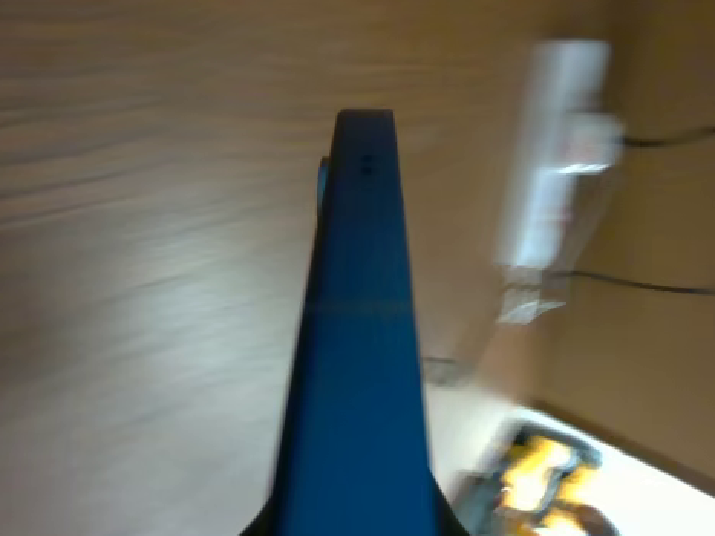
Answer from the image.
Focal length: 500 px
### please estimate depth for pixel (66,333)
No need to be exact.
6 inches.

### Pixel (98,34): less than 2 inches from camera?
No.

### How far apart, point to point, are pixel (455,412) and pixel (98,34)? No need to be exact.
19 inches.

### Which is nearer in depth, pixel (417,198) or pixel (60,236)?
Pixel (60,236).

### Say how far pixel (689,178) is from pixel (109,51). No need to be exact.
32 inches.

### Which is nearer in depth, pixel (689,178) or pixel (455,412)?
Pixel (455,412).

### Can you tell if pixel (109,51) is more than 9 inches away from the camera?
No.

### Please estimate how far pixel (66,333) lies from pixel (417,198). No need to be exact.
8 inches.

